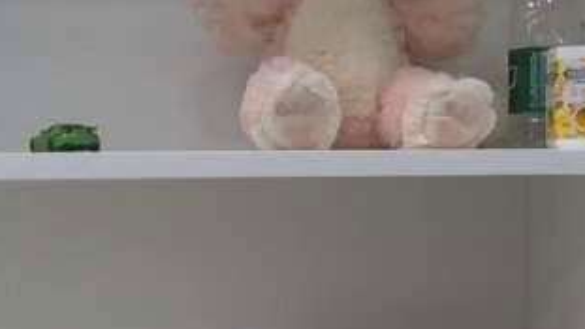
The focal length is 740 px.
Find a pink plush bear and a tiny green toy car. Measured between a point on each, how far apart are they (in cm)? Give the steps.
Pink plush bear: pixel (341, 17), depth ≈ 62.4 cm
Tiny green toy car: pixel (68, 136), depth ≈ 58.6 cm
Difference across the image ≈ 24.1 cm
Depth difference = 62.4 - 58.6 = 3.8 cm
Total distance = sqrt(difference across the image^2 + depth difference^2) = sqrt(24.1^2 + 3.8^2) = 24.4 cm
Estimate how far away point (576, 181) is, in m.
0.649
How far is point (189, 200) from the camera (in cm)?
74.8
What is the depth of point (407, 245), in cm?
76.8
